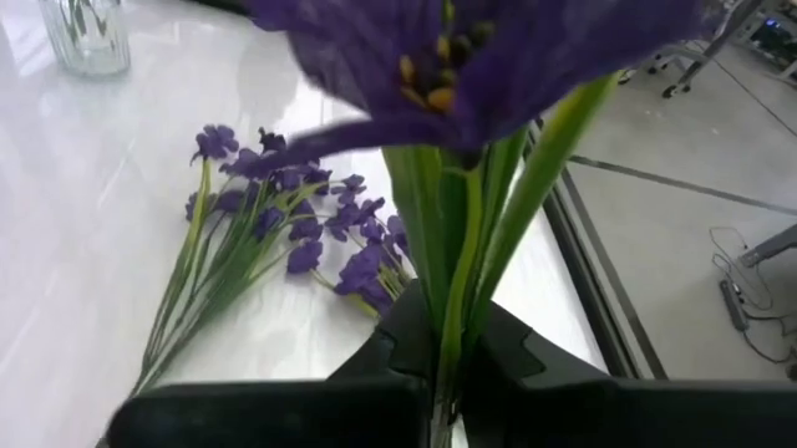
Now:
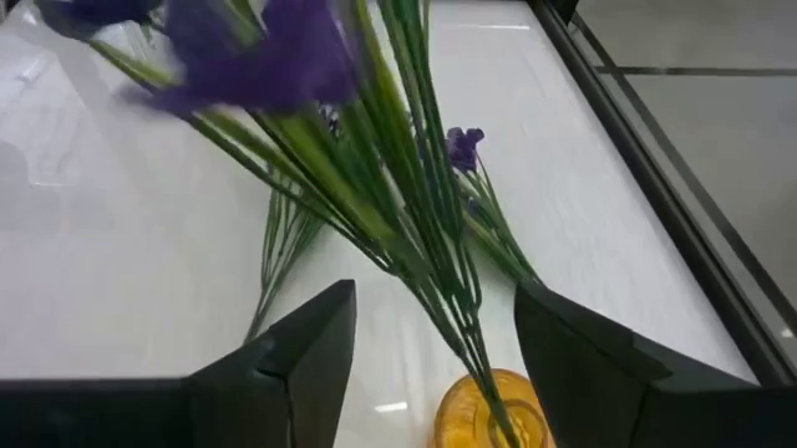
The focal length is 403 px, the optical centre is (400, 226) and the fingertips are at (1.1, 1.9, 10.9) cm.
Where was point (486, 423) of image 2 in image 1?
out of view
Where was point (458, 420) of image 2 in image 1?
out of view
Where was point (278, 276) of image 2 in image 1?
[168, 354]
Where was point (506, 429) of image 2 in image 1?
out of view
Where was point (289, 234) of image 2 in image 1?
[195, 299]
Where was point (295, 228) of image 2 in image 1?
[205, 292]
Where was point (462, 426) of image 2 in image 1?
out of view
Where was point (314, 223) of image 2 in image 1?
[232, 286]
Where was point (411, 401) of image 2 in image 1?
out of view
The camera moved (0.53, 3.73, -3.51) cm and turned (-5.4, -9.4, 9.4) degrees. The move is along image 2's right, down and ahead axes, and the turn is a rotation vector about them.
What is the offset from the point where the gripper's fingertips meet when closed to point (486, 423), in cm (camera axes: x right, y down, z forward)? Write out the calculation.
Same point in image 1: out of view, so can't triangulate
Depth ≈ 19.6 cm
Right of the camera = (x - centre x) × depth / focal length = (486 - 400) × 19.6 / 403 = 4.2 cm
Down from the camera = (y - centre y) × depth / focal length = (423 - 226) × 19.6 / 403 = 9.6 cm
Offset = (right, down, depth) - fingertips = (4.2, 9.6, 19.6) - (1.1, 1.9, 10.9) = (3.1, 7.7, 8.7) cm
Would closing now pinch that exact spot? no
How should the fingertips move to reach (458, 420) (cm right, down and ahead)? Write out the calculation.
Same point in image 1: out of view, so can't triangulate
Depth ≈ 20.0 cm
Right of the camera = (x - centre x) × depth / focal length = (458 - 400) × 20.0 / 403 = 2.9 cm
Down from the camera = (y - centre y) × depth / focal length = (420 - 226) × 20.0 / 403 = 9.6 cm
Offset = (right, down, depth) - fingertips = (2.9, 9.6, 20.0) - (1.1, 1.9, 10.9) = (1.8, 7.7, 9.1) cm
Would closing now pinch that exact spot? no
